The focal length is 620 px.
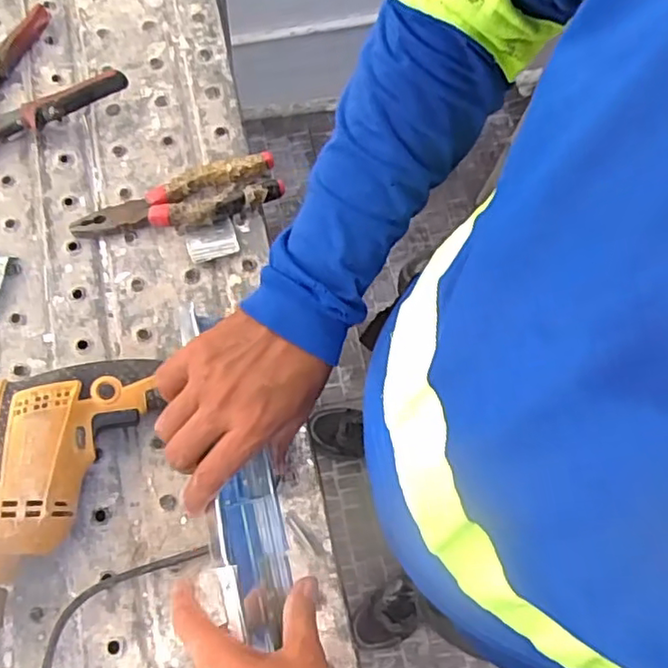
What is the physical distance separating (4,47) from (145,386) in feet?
1.32

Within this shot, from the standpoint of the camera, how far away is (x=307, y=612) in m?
0.38

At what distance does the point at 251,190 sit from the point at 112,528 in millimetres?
318

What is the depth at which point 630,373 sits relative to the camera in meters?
0.21

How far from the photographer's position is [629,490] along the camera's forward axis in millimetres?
214

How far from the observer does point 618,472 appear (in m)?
0.22

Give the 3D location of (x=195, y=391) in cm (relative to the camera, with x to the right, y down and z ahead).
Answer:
(-8.6, 3.6, 37.5)

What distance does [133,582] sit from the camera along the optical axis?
46.2 cm

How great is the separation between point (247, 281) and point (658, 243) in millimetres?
412

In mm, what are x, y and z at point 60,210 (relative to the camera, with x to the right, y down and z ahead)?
(-258, -116, 573)

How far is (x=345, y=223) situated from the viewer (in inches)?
14.90

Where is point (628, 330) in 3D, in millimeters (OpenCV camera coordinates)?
(94, -1, 205)

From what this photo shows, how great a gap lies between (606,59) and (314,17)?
4.490ft

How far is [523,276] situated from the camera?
0.24m

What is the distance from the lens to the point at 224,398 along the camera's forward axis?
370 mm

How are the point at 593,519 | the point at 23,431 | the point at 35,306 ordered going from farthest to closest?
the point at 35,306
the point at 23,431
the point at 593,519

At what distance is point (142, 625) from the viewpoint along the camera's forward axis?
0.45 m

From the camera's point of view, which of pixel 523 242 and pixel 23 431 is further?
pixel 23 431

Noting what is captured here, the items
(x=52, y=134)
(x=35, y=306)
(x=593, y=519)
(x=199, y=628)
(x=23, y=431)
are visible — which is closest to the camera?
(x=593, y=519)

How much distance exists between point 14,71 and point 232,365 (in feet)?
1.51

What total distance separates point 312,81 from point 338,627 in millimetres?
1447

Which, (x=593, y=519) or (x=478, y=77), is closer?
(x=593, y=519)

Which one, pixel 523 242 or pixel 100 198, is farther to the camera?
pixel 100 198
